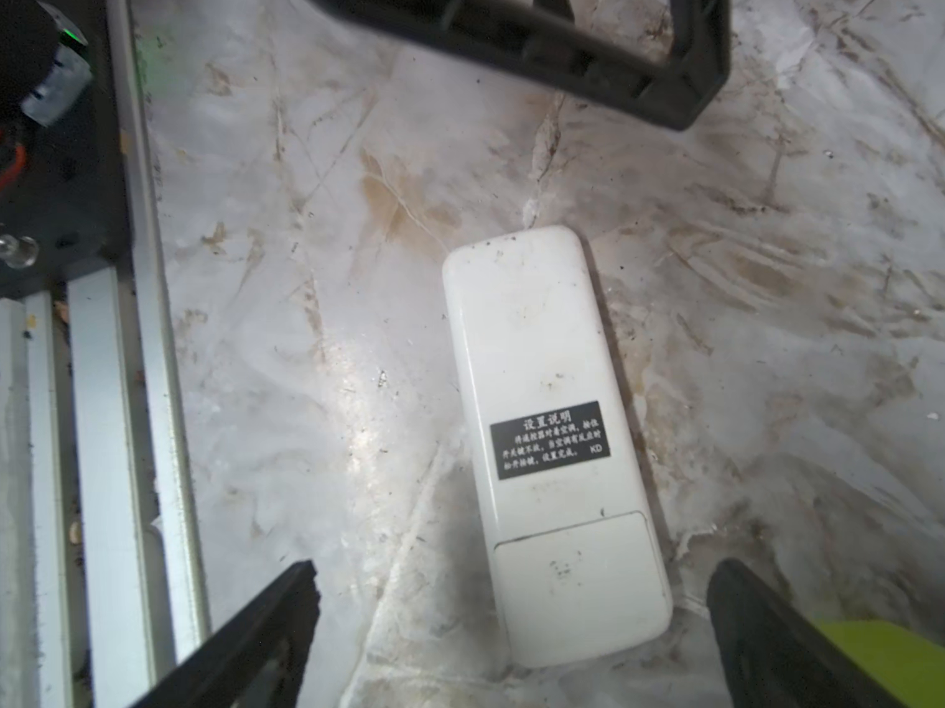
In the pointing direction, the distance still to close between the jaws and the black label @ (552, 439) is 1.9 inches.
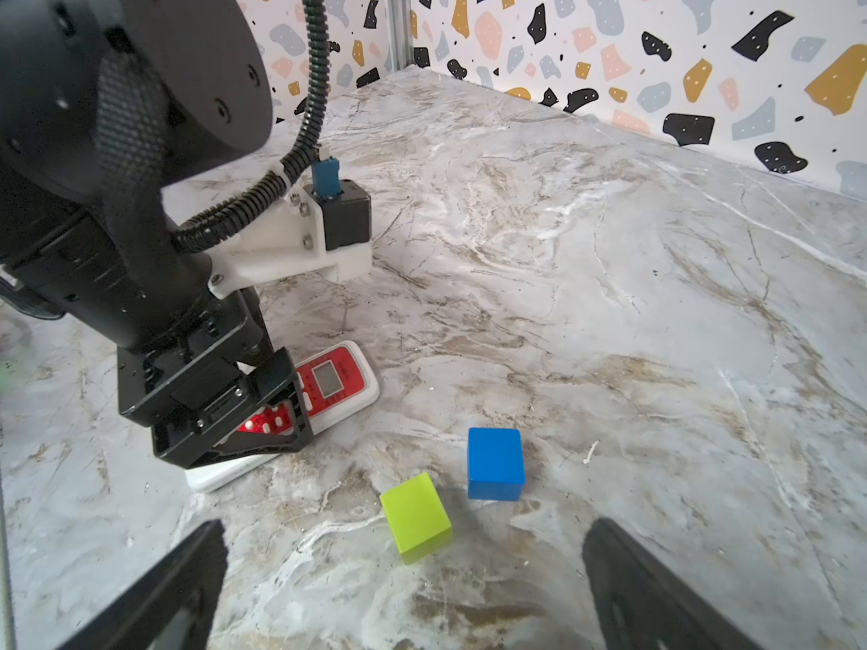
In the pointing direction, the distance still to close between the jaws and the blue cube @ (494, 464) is 3.6 inches.
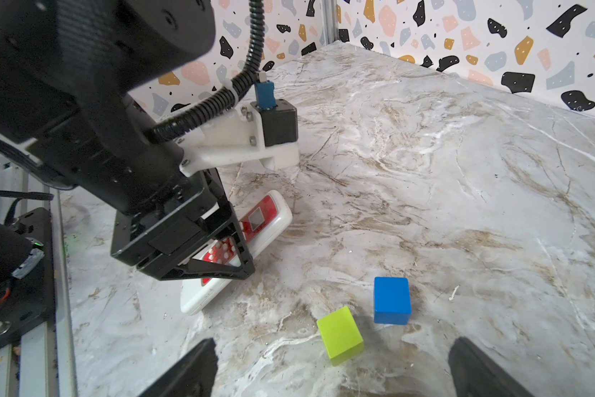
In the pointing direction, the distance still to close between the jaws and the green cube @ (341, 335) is 2.8 inches.
